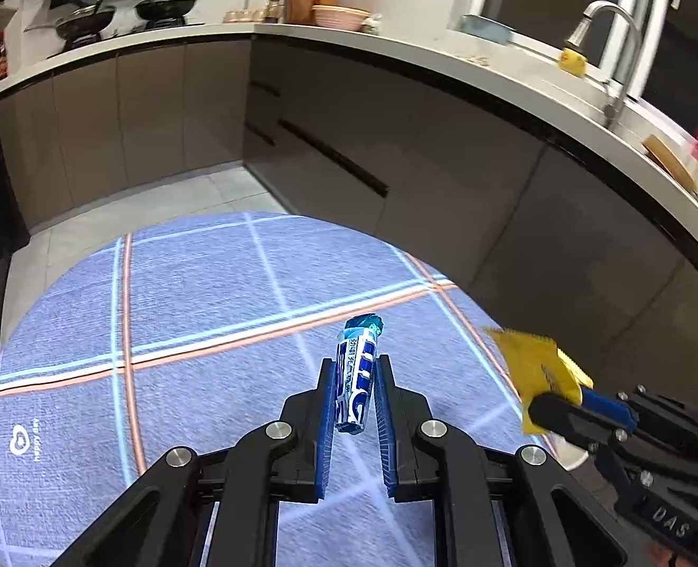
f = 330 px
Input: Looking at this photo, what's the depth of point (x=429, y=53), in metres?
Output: Somewhere near 0.577 metres.
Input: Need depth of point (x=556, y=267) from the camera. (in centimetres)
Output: Its depth is about 54.6 centimetres.
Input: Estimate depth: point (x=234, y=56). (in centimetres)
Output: Point (x=234, y=56) sits about 115.6 centimetres away.
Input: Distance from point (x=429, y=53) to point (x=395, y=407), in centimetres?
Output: Around 75.6 centimetres.
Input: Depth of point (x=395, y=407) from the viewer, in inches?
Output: Close to 3.3 inches.
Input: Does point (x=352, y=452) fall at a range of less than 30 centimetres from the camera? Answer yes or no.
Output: Yes
